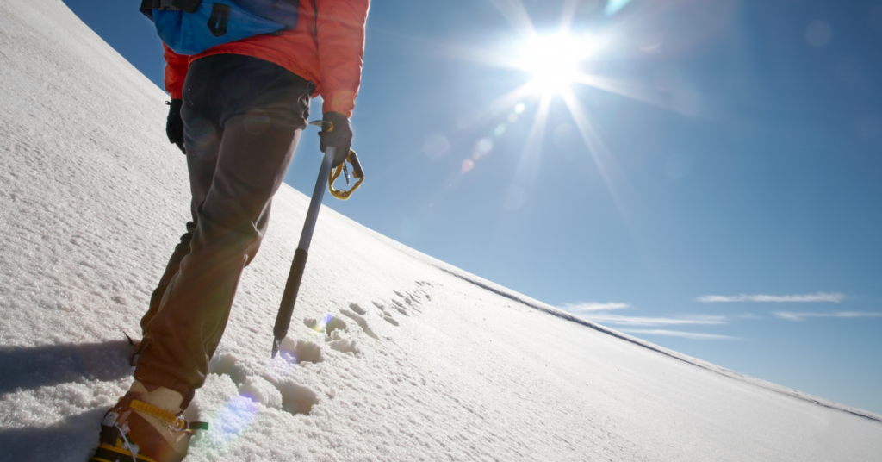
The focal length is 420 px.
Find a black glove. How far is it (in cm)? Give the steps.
Pixel: (337, 136)
Opposite edges: (335, 112), (338, 165)
Size in pixels = √((338 - 335)² + (165 - 112)²) = 53 px
Physical size ≈ 13.2 cm
Distance from the camera = focal length · physical size / size in pixels = 420 · 13.2 / 53 = 104.6 cm
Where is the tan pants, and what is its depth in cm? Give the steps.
Pixel: (222, 206)
Opposite edges: (172, 389), (259, 60)
Size in pixels = √((259 - 172)² + (389 - 60)²) = 340 px
Physical size ≈ 72.2 cm
Distance from the camera = focal length · physical size / size in pixels = 420 · 72.2 / 340 = 89.2 cm
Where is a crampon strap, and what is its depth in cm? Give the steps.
Pixel: (168, 417)
Opposite edges: (129, 402), (207, 429)
Size in pixels = √((207 - 129)² + (429 - 402)²) = 83 px
Physical size ≈ 14.4 cm
Distance from the camera = focal length · physical size / size in pixels = 420 · 14.4 / 83 = 72.9 cm
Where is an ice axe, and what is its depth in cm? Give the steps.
Pixel: (307, 232)
Opposite edges: (272, 357), (332, 123)
Size in pixels = √((332 - 272)² + (357 - 123)²) = 242 px
Physical size ≈ 61.7 cm
Distance from the camera = focal length · physical size / size in pixels = 420 · 61.7 / 242 = 107.1 cm
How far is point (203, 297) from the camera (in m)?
0.823
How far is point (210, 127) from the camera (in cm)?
97.3
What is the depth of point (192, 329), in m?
0.800
